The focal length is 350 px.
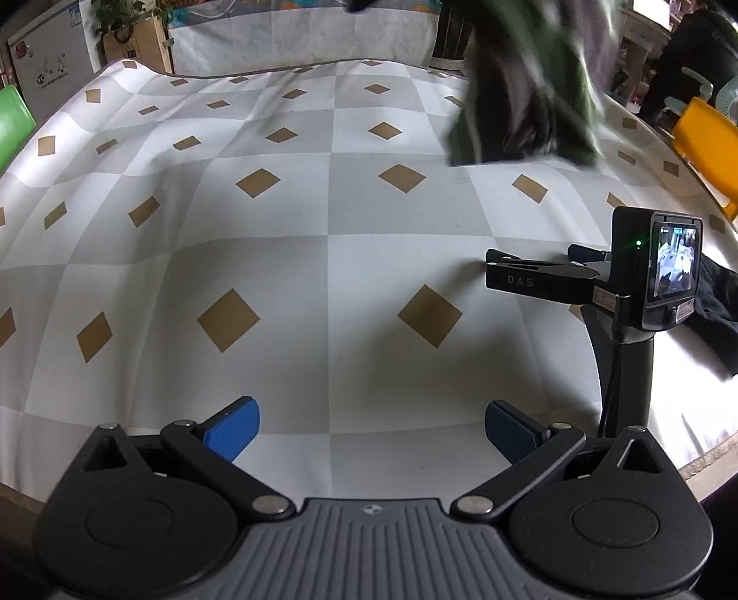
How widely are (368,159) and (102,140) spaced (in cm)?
56.4

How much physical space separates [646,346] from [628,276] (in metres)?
0.057

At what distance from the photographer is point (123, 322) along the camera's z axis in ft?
0.985

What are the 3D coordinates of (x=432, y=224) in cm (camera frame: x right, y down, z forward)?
(7.0, -8.3, 37.5)

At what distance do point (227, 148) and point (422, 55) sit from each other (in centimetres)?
138.9

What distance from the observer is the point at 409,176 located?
42.2cm

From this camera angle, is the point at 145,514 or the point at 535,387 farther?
the point at 535,387

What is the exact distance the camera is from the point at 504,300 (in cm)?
32.3

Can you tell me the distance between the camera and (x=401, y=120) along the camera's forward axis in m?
0.580

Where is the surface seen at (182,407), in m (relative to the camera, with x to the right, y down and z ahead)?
(-0.152, 0.085, 0.244)

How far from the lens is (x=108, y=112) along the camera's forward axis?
550 mm

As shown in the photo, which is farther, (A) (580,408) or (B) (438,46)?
(B) (438,46)

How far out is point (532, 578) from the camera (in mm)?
37

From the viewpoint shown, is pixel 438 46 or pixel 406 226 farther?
pixel 438 46

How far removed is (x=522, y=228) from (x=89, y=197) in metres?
0.625

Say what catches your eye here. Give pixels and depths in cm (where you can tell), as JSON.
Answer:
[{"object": "green chair", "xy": [10, 122]}, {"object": "yellow chair", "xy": [710, 145]}, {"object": "person", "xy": [687, 52]}, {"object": "table", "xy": [322, 276], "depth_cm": 32.6}, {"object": "dark green-and-black garment", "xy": [523, 84]}]

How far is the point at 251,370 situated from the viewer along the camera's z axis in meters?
0.267

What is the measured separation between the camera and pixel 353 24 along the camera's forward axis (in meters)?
1.220
